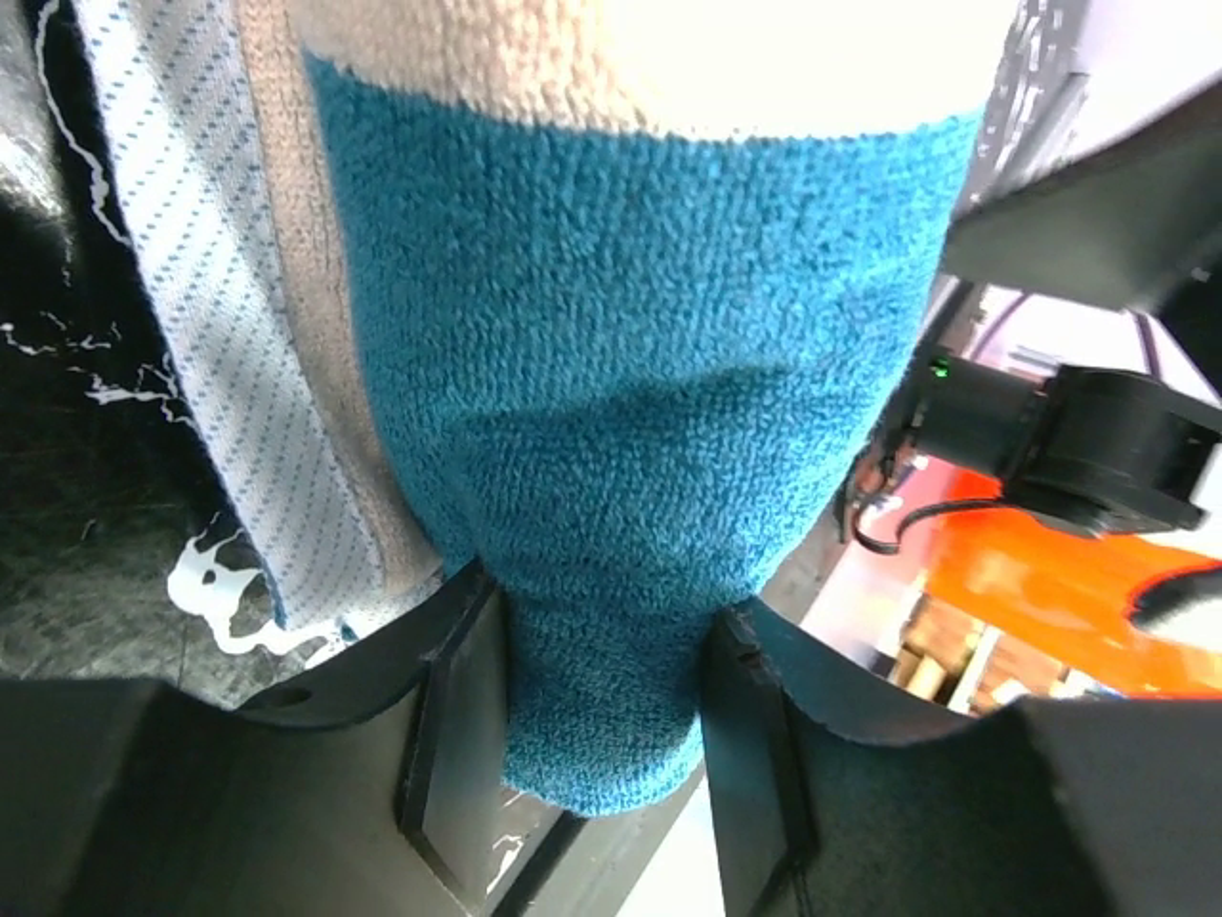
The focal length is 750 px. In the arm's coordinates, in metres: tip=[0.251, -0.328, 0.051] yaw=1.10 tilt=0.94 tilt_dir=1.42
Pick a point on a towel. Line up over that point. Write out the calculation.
Towel: pixel (631, 440)
Where the gripper would land: (466, 487)
Gap right in the picture ≈ -0.023 m (measured in the arm's xy plane; from this camera angle, the point appears right of the landing spot)
Gap up in the picture ≈ 0.050 m
Picture right, in the arm's axes = (cos(yaw), sin(yaw)) = (cos(1.10), sin(1.10)) = (0.454, 0.891)
Picture up, in the arm's axes = (-sin(yaw), cos(yaw)) = (-0.891, 0.454)
Move = gap right · picture right + gap up · picture up = -0.023 · (0.454, 0.891) + 0.050 · (-0.891, 0.454) = (-0.055, 0.002) m
Goal = tip + move = (0.251, -0.328) + (-0.055, 0.002) = (0.196, -0.326) m
Length of the move = √((-0.055)² + 0.002²) = 0.055 m
Already lined up (within 0.02 m)? 0.055 ≥ 0.02, so no
